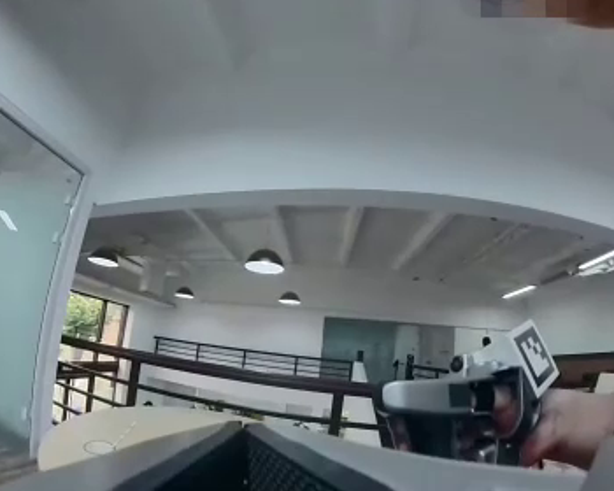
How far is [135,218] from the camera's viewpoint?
4.818 metres

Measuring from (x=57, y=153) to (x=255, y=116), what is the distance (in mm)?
1566

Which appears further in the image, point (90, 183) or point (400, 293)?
point (400, 293)

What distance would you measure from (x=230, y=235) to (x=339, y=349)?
4291 millimetres

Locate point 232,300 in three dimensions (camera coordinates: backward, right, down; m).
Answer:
(-7.313, -2.130, 1.575)

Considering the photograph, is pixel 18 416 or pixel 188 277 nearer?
pixel 18 416

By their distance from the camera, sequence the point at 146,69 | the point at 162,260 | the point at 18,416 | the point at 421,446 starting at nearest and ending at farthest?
the point at 421,446
the point at 18,416
the point at 146,69
the point at 162,260

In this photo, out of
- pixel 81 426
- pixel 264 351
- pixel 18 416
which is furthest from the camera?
pixel 264 351

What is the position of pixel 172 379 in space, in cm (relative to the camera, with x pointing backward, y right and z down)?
(-643.8, -387.9, 391.7)

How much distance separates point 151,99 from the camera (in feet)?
7.534

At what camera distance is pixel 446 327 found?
23.958 feet

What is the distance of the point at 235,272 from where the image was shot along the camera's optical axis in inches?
297.72

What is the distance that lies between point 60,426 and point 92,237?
4849mm

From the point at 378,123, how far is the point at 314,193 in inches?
29.57

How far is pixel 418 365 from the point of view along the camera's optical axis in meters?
6.935

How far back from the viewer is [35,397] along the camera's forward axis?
1.059 m

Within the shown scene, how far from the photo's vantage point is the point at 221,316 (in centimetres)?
735.6

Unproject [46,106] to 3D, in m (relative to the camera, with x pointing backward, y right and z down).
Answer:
(-1.285, -1.750, -1.132)

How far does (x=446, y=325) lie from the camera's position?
285.91 inches

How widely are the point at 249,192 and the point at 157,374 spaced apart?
7.320 m

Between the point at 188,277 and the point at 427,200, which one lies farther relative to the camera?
the point at 188,277

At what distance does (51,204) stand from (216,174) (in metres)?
1.348

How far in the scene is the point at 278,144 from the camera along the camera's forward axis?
194.7cm
